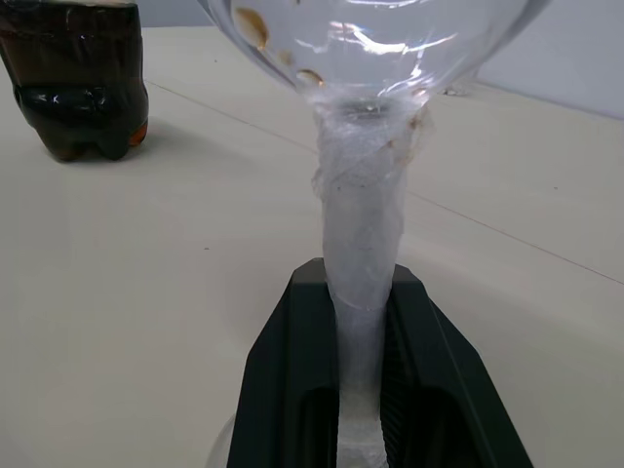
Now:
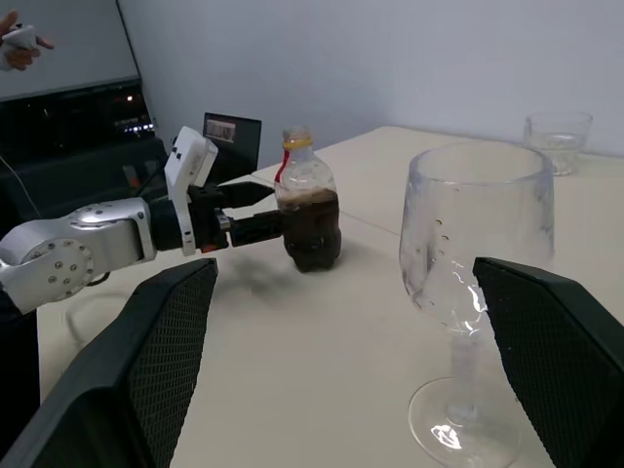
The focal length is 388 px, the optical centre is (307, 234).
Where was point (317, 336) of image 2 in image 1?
[45, 279]
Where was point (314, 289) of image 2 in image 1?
[76, 188]
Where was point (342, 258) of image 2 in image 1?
[149, 147]
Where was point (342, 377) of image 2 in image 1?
[73, 380]
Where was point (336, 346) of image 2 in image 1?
[84, 301]
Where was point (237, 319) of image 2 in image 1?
out of view
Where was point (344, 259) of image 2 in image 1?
[152, 149]
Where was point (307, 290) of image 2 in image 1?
[61, 189]
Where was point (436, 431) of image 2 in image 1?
out of view
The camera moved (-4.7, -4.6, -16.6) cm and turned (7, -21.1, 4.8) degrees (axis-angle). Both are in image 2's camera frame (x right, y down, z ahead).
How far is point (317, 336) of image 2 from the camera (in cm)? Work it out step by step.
In image 1: (45, 279)
Lens distortion: small
Without the rotation = (45, 279) rotated by (-7, 21.1, -4.8) degrees = (220, 331)
Disparity in x = 220 − 317 = -97 px
Pixels from centre = 220 − 307 = -87 px
Depth = (focal length × move right − pixels from centre × move ahead) ÷ disparity = (388 × (-4.7) − (-87) × (-16.6)) ÷ (-97) = (-1823.6 − 1444.2) ÷ (-97) = -3267.8 ÷ (-97) = 33.7 cm
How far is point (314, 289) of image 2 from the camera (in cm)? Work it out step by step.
In image 1: (76, 188)
Lens distortion: small
Without the rotation = (76, 188) rotated by (-7, 21.1, -4.8) degrees = (241, 250)
Disparity in x = 241 − 314 = -73 px
Pixels from centre = 241 − 307 = -66 px
Depth = (focal length × move right − pixels from centre × move ahead) ÷ disparity = (388 × (-4.7) − (-66) × (-16.6)) ÷ (-73) = (-1823.6 − 1095.6) ÷ (-73) = -2919.2 ÷ (-73) = 40.0 cm
